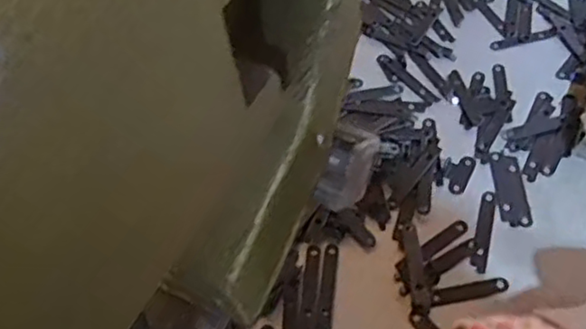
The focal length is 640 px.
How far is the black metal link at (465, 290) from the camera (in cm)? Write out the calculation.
Opposite edges: (431, 299), (508, 284)
Actual size: about 4.3 cm
Apparent size = sqrt((508 - 431)^2 + (299 - 284)^2) = 78 px
Depth = focal length * actual size / apparent size = 640 * 4.3 / 78 = 35.3 cm
